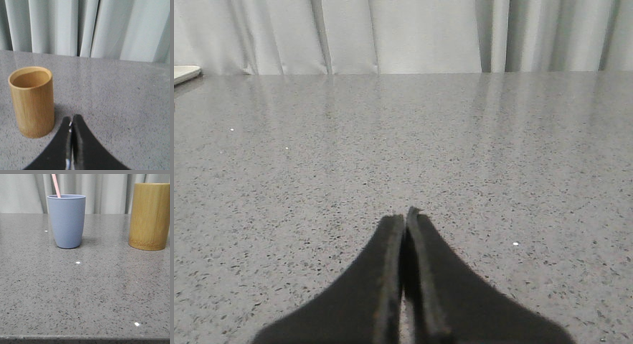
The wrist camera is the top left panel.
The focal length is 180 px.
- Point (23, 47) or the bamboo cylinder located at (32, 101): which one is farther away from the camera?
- point (23, 47)
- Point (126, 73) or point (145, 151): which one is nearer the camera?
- point (145, 151)
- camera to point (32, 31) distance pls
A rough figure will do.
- 69 cm
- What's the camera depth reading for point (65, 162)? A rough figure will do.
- 7 cm
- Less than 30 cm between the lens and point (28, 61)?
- no
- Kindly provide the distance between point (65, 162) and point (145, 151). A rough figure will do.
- 34 cm
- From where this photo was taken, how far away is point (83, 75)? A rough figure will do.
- 59 cm
